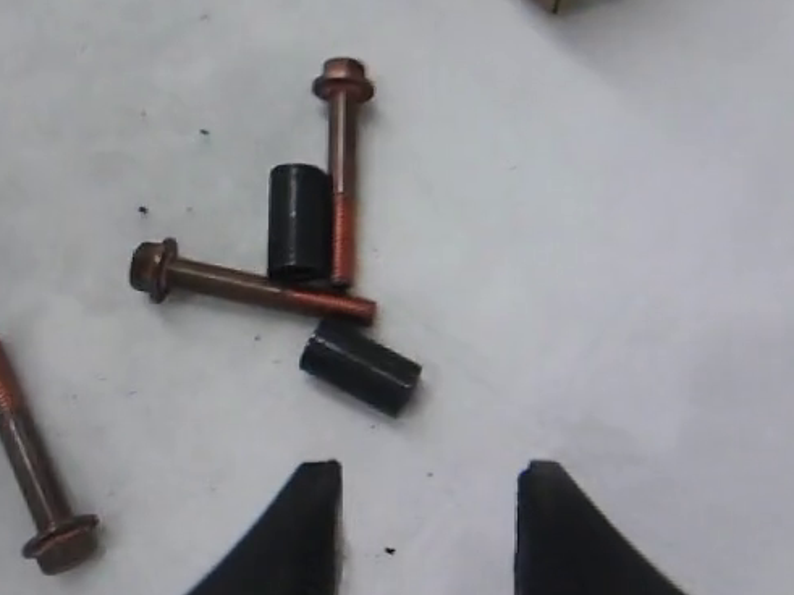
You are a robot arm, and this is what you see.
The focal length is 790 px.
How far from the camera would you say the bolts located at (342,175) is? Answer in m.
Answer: 0.261 metres.
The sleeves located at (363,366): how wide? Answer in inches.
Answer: 0.7 inches.
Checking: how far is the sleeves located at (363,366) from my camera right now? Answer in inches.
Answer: 9.5 inches.
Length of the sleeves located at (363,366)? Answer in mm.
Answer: 36 millimetres.
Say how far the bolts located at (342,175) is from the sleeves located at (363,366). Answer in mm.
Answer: 65 millimetres.
